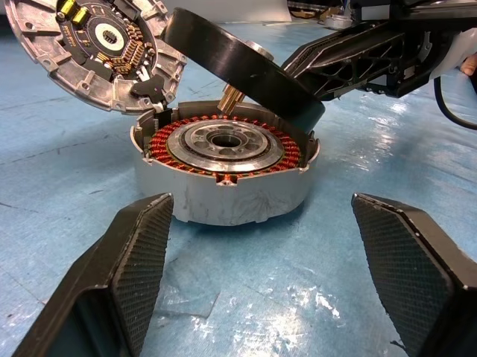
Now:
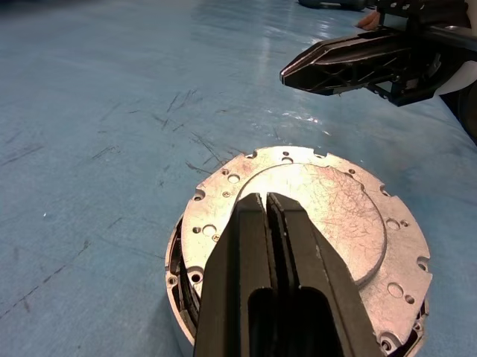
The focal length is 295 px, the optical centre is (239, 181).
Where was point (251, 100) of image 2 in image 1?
hidden
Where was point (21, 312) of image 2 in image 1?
[52, 156]
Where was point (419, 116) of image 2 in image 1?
[444, 119]
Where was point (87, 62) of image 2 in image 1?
hidden
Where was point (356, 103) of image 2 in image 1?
[379, 103]
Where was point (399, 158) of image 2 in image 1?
[400, 139]
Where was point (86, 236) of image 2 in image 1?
[108, 135]
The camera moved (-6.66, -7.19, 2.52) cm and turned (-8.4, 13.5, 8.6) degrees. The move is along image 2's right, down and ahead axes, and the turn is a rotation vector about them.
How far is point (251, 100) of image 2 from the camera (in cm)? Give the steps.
Same point in image 1: hidden, so can't triangulate
Depth by eye ≈ 29.4 cm
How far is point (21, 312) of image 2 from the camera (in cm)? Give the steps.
Same point in image 1: (52, 156)
Lens distortion: small
Without the rotation = (52, 156) rotated by (8.4, -13.5, -8.6) degrees = (-76, 143)
Shift in y = 143 - 312 = -169 px
Pixels from centre = 143 - 181 = -38 px
Depth = (focal length · move down - pixels from centre · move ahead) / shift = (295 · (-7.19) - (-38) · 2.52) / (-169) = (-2121.05 - (-95.76)) / (-169) = -2025.29 / (-169) = 12.0 cm
